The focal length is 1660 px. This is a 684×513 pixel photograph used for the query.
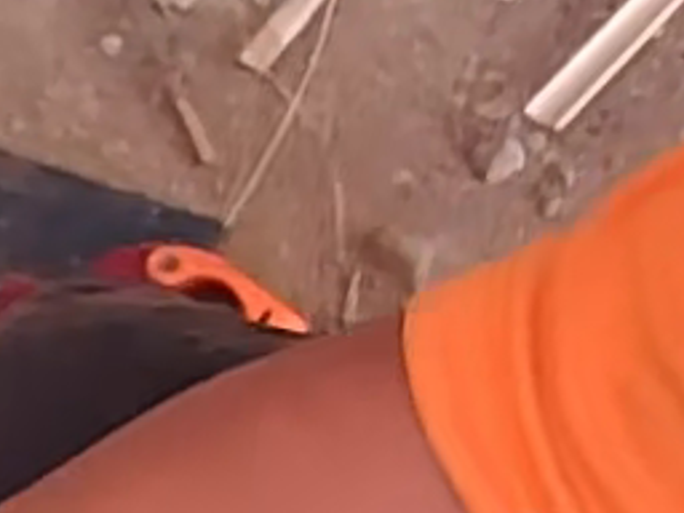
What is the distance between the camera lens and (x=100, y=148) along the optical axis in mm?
963

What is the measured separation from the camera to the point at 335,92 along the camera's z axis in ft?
3.192

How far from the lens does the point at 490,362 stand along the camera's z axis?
0.372 metres

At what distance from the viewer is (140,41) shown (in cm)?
99.4

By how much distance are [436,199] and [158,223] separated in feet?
0.516

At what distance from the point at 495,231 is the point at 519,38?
5.32 inches

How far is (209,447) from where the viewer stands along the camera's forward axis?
0.378m

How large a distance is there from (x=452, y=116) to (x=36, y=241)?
9.92 inches

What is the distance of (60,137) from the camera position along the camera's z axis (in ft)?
3.169

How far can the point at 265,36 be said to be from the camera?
98.0 cm

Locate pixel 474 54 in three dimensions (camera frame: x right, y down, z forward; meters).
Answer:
(0.078, -0.120, 0.993)

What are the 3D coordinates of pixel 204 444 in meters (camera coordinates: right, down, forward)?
(-0.031, 0.043, 0.379)

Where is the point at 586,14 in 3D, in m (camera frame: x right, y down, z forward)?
(0.146, -0.145, 1.007)

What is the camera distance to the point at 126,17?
3.285 ft

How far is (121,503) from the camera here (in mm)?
373

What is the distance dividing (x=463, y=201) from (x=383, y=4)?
0.142 meters
